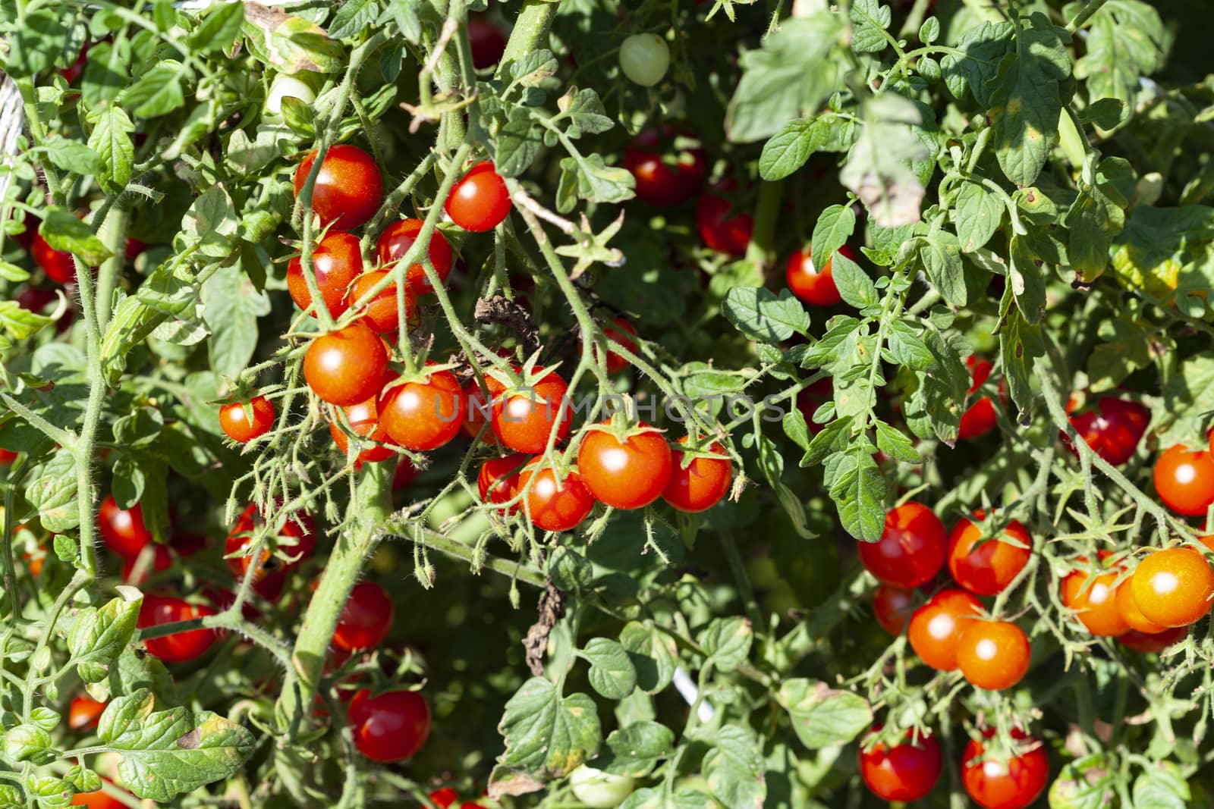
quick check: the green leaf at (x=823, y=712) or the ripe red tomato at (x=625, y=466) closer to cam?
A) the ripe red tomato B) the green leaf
A) the ripe red tomato

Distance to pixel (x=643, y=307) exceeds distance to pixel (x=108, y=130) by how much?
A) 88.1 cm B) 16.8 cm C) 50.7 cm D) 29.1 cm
B) 16.8 cm

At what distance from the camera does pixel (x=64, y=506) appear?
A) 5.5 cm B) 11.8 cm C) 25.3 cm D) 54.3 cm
D) 54.3 cm

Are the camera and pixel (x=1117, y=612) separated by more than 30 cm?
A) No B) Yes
B) Yes

